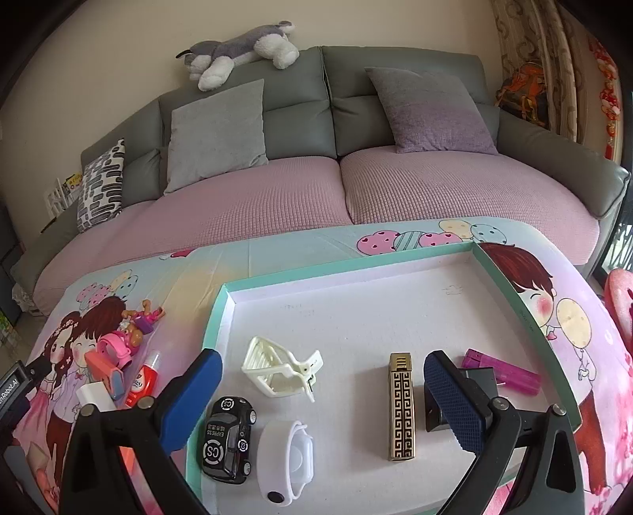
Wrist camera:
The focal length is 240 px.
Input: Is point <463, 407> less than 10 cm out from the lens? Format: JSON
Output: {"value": true}
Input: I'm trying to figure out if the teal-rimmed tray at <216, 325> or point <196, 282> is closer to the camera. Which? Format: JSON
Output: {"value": "teal-rimmed tray at <216, 325>"}
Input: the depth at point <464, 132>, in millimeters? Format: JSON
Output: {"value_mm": 596}
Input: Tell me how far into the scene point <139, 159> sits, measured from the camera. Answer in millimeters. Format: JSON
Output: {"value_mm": 814}
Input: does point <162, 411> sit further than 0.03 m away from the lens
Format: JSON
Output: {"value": true}
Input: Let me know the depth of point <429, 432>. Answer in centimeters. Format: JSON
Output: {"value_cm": 13.7}
